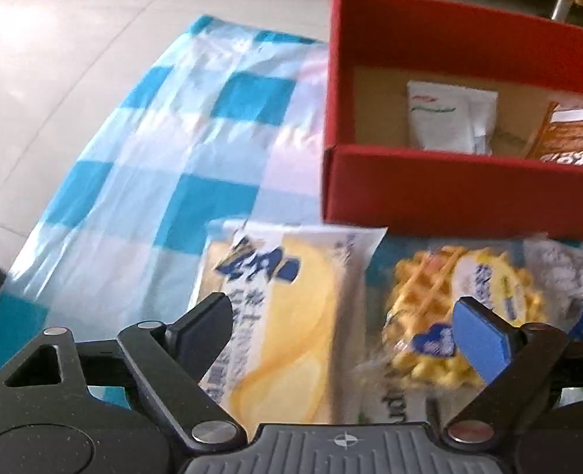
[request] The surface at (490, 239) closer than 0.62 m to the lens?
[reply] Yes
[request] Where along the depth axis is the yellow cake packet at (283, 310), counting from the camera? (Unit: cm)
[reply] 20.7 cm
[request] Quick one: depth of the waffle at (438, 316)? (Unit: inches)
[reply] 7.4 in
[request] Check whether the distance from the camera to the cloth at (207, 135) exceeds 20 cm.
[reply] Yes
